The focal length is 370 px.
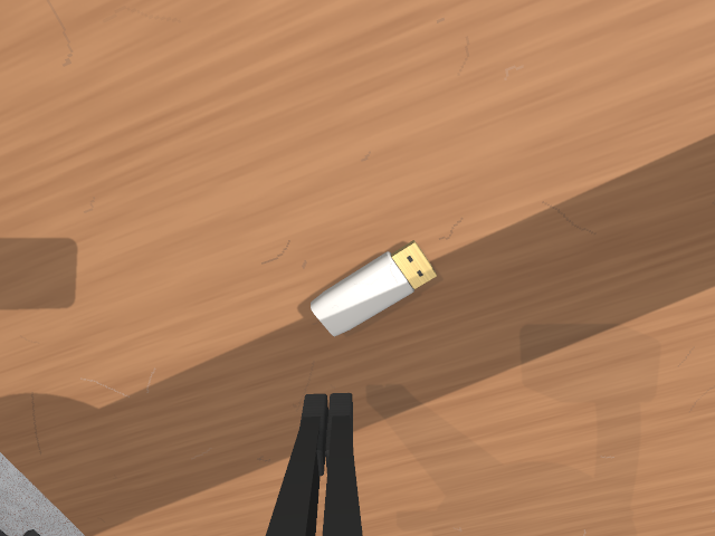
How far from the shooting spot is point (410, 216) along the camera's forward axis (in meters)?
0.121

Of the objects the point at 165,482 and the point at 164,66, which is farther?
the point at 165,482

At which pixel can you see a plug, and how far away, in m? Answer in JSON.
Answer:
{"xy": [372, 288], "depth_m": 0.123}

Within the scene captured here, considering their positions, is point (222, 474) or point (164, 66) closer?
point (164, 66)

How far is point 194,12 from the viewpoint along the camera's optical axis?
3.92 inches

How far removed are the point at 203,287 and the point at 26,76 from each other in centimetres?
7.7

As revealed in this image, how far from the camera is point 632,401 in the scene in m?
0.150

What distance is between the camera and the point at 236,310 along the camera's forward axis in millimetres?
136

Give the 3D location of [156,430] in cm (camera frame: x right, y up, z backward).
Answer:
(-8.5, -6.9, -15.9)

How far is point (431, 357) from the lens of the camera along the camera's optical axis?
5.62 inches

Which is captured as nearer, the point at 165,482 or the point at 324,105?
the point at 324,105

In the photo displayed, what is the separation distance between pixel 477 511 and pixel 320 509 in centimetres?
7.5

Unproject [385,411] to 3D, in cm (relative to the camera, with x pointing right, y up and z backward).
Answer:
(1.2, -5.9, -15.3)

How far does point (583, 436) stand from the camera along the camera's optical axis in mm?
157

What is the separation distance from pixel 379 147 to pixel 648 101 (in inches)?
3.05

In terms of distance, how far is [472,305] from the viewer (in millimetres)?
133

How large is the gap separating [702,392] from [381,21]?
18.0 cm

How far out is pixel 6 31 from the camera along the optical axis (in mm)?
102
